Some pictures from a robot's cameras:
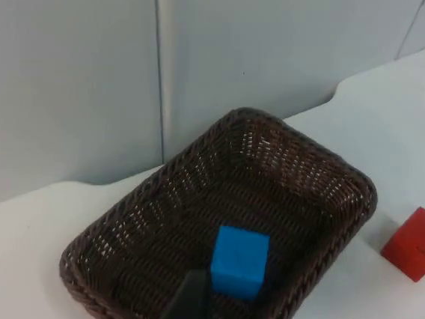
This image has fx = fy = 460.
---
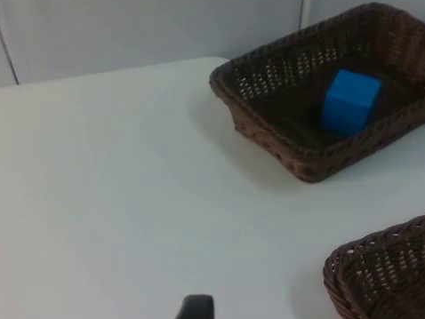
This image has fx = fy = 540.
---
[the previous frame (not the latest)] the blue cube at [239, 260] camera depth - 16 in
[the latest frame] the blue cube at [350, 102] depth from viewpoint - 23 in
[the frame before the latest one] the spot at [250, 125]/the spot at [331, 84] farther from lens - The spot at [331, 84]
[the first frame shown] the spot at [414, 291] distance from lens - 19 in
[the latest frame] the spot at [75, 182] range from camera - 24 in
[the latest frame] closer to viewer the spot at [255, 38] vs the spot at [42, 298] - The spot at [42, 298]
